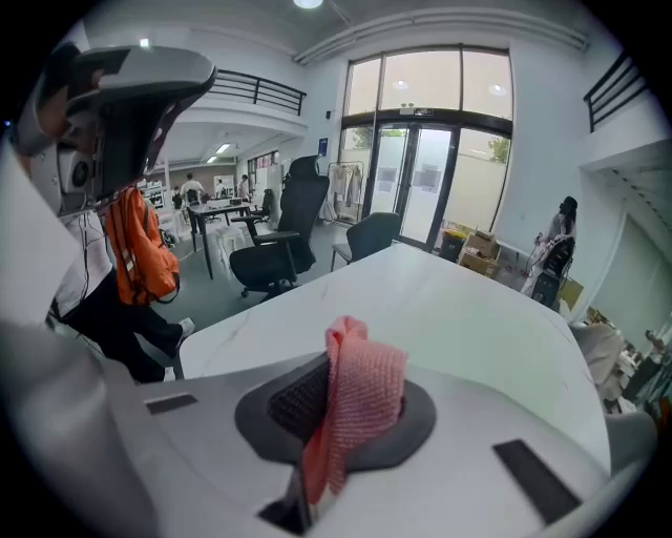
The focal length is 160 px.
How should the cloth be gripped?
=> Pinch a fold firmly between the fingers
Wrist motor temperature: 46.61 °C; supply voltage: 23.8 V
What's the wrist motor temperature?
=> 46.61 °C
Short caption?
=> Gripper holding a pink cloth
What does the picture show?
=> A gripper holds a pink textured cloth over a white table in a bright, high-ceilinged workspace with office chairs, glass doors and a few people in the background.
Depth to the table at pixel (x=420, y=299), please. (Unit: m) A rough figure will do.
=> The depth is 0.3 meters.
